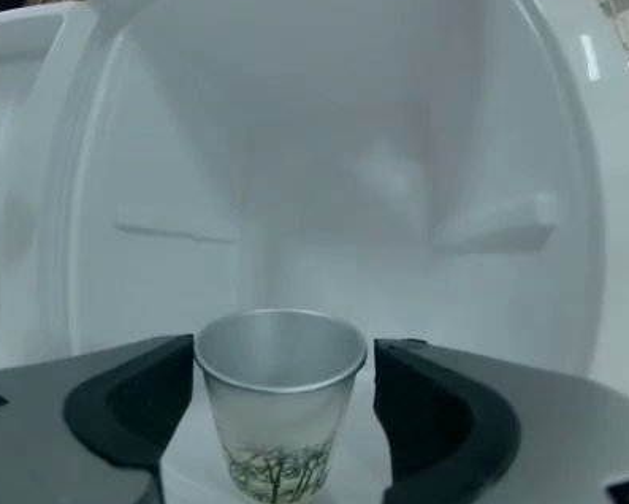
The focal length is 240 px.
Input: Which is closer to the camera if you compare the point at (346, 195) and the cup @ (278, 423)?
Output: The cup @ (278, 423) is nearer the lens.
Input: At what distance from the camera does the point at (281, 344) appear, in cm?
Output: Around 10.6 centimetres.
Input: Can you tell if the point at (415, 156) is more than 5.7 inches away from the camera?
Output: Yep
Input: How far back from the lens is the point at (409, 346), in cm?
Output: Looks like 7.6 centimetres.
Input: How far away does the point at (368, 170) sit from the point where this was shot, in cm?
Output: I'd estimate 25.8 centimetres.
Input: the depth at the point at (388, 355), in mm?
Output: I'd say 76 millimetres.
